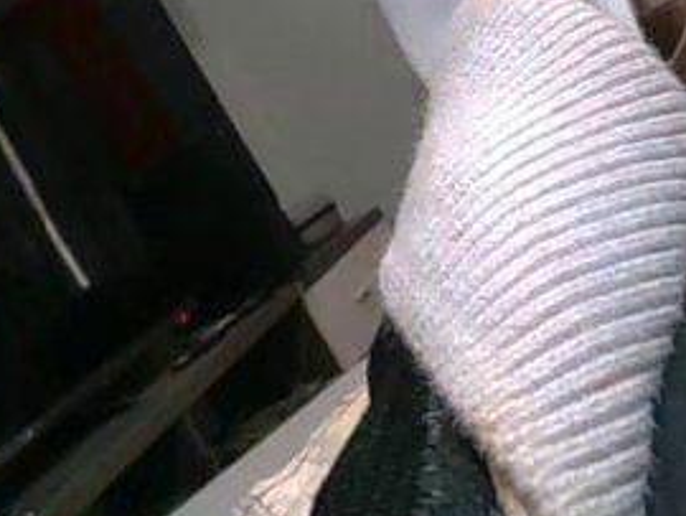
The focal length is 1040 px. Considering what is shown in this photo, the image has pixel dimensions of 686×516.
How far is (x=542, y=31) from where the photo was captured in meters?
0.073

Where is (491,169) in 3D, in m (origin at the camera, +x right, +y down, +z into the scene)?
(0.010, -0.006, 0.067)

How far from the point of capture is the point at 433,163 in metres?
0.073

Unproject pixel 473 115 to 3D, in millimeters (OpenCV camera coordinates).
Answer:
(9, -10, 72)

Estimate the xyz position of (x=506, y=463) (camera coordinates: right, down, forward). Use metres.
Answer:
(0.010, 0.012, 0.060)

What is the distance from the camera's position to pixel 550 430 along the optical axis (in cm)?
5.9

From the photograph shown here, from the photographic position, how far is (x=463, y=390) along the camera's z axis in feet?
0.206

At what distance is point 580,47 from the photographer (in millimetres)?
71

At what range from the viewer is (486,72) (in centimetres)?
7.4

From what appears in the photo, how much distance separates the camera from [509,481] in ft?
0.195

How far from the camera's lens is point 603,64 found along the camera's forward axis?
69 mm

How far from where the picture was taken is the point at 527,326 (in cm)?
6.2
